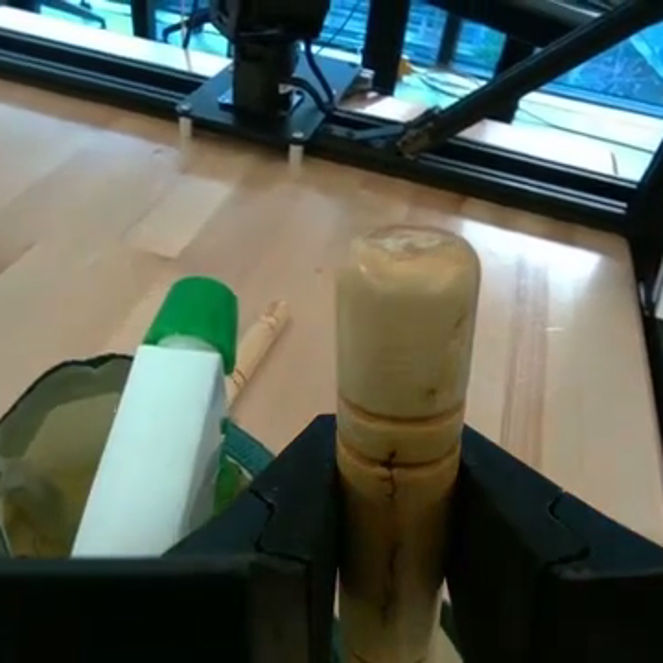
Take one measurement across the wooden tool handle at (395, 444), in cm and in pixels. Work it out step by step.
Real span ≈ 1.6 cm
Opposite edges: (337, 444), (459, 444)
Span in the image = 459 - 337 = 122 px
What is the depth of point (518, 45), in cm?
131.3
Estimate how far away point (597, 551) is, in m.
0.060
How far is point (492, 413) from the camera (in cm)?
35.2
